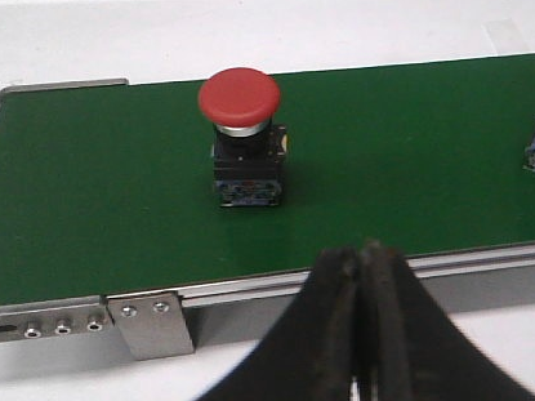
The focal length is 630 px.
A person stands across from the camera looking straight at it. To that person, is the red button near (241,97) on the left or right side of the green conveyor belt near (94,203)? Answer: Left.
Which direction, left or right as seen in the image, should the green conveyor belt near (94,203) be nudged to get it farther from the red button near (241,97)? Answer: Left.
